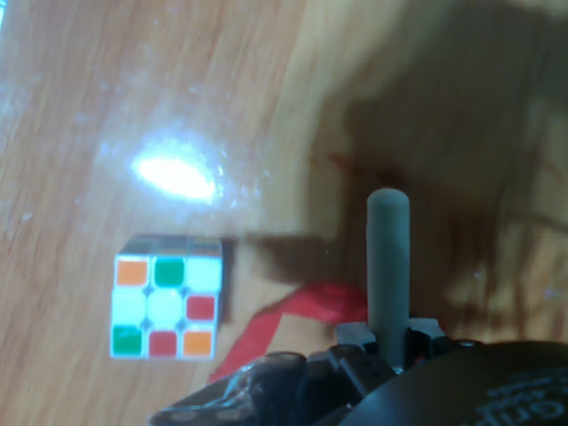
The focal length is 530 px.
**Question:** From the viewpoint of this shot, is the spot at pixel column 321, row 28 under 220 millimeters away?
**Answer:** no

**Question:** From the viewpoint of this shot, is the spot at pixel column 460, row 230 under 800 millimeters away?
**Answer:** yes

**Question:** From the viewpoint of this shot, is the spot at pixel column 353, row 211 under 700 millimeters away?
**Answer:** yes

**Question:** From the viewpoint of this shot, is the spot at pixel column 481, row 127 under 700 millimeters away?
**Answer:** yes

**Question:** From the viewpoint of this shot, is the spot at pixel column 278, row 152 under 500 millimeters away?
**Answer:** yes

**Question:** From the viewpoint of this shot, is the spot at pixel column 501, row 86 under 440 millimeters away?
**Answer:** yes

